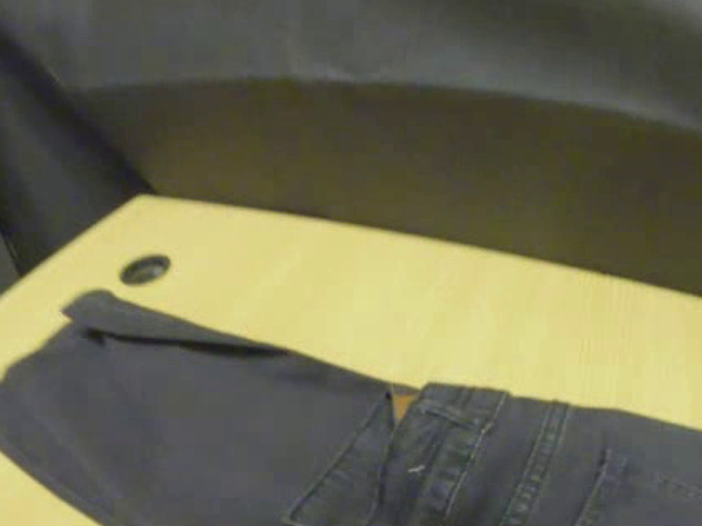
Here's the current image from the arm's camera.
The spot at 90,304 has a depth from the camera of 40.6 centimetres.
Of the light wooden tabletop at 619,326 and the dark jeans at 422,491, the one with the larger depth is the light wooden tabletop.
The camera is separated from the spot at 83,375 by 35.5 centimetres.
The range from the camera to the spot at 286,126 is 48.2 centimetres.
For the spot at 75,221 versus the spot at 397,374, the deeper object is the spot at 75,221.
The depth of the spot at 397,10 is 37.0 centimetres.
